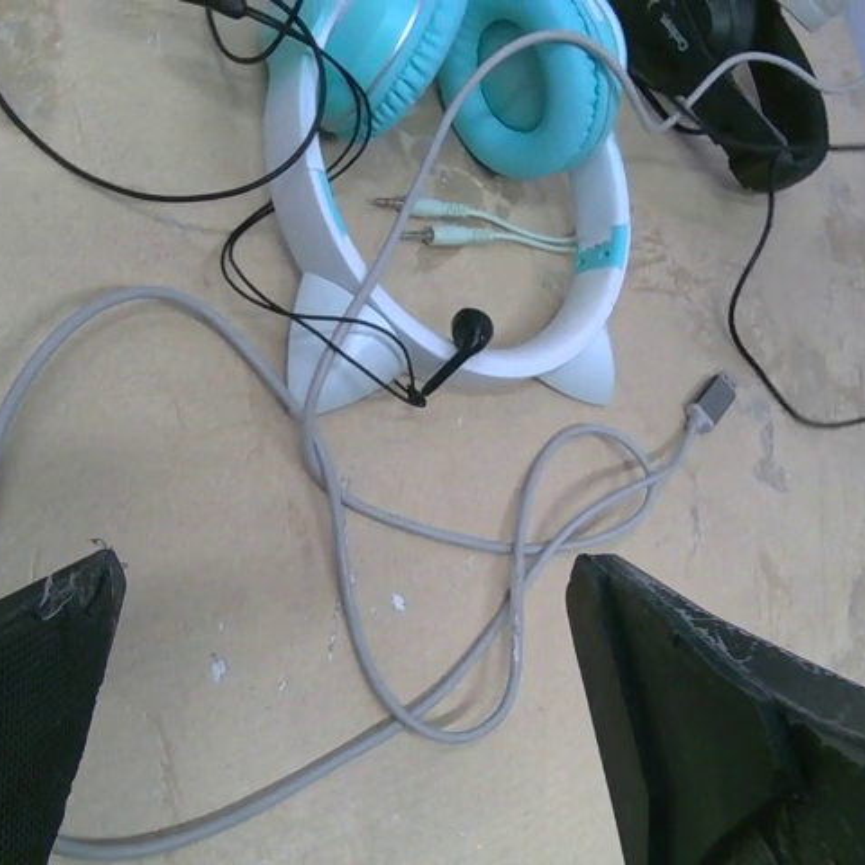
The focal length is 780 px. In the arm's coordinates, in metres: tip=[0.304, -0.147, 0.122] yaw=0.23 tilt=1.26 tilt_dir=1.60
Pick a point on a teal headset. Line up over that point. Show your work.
Teal headset: pixel (409, 44)
Where the gripper would land: (177, 632)
Offset right in the picture ≈ 0.034 m
Offset up in the picture ≈ 0.191 m
Picture right, in the arm's axes = (cos(yaw), sin(yaw)) = (cos(0.23), sin(0.23)) = (0.974, 0.228)
Picture up, in the arm's axes = (-sin(yaw), cos(yaw)) = (-0.228, 0.974)
Move = offset right × picture right + offset up × picture up = 0.034 × (0.974, 0.228) + 0.191 × (-0.228, 0.974) = (-0.010, 0.194) m
Goal = tip + move = (0.304, -0.147) + (-0.010, 0.194) = (0.294, 0.047) m
Length of the move = √((-0.010)² + 0.194²) = 0.194 m
Lined up already (within 0.02 m)? 0.194 ≥ 0.02, so no
